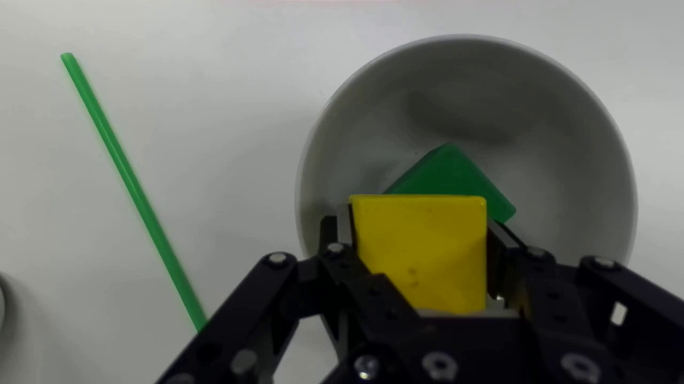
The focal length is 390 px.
Q: what is distance of the green block at pixel <449, 173> to the camera
Reply in plain English.
A: Roughly 20.4 centimetres.
Q: What's the depth to the yellow block at pixel <422, 246>? Reply in plain English.
A: Roughly 15.3 centimetres.
Q: When you look at this picture and think about how far things are from the camera, which would you say is nearer, the surface at <342, 48> or the bowl at pixel <582, 160>? Reply in plain English.
A: The bowl at pixel <582, 160>, by the look of it.
Q: depth of the surface at <139, 352> relative to the surface at <277, 288>, how much more
Reply in plain English.
A: The gap is 16.2 centimetres.
Q: Which one's nearer, the surface at <465, 82> or the surface at <16, 230>? Reply in plain English.
A: the surface at <465, 82>
Q: Distance of the green stick at pixel <134, 187> relative to the bowl at pixel <582, 160>? Reply in plain English.
A: Approximately 27.7 centimetres.
Q: Is the surface at <389, 45> more than 15 centimetres from where the picture was taken?
A: yes
